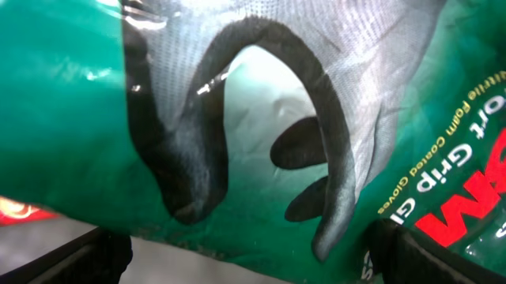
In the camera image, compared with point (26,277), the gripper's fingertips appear higher.
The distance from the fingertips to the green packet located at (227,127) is 5.4 centimeters.
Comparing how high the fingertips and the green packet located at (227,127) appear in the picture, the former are lower.
